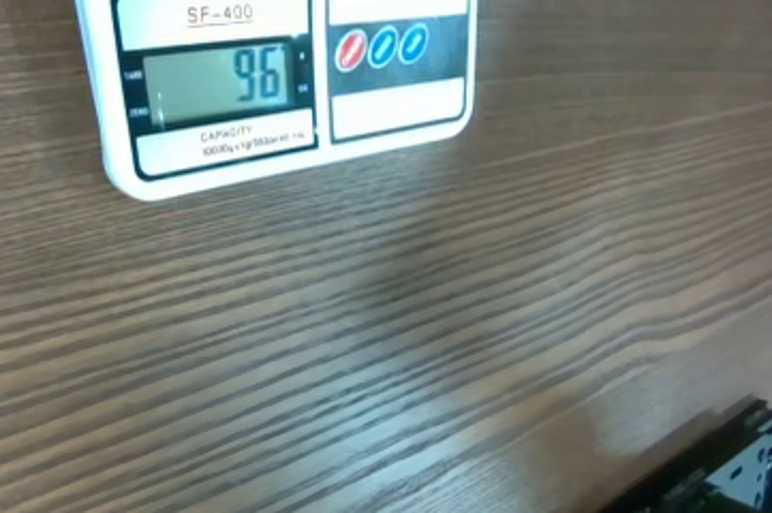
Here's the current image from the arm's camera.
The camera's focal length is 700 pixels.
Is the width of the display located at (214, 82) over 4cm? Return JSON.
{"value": false}
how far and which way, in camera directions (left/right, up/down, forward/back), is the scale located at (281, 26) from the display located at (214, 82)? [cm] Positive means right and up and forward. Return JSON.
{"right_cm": 2.0, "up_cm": 2.0, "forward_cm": 0.7}
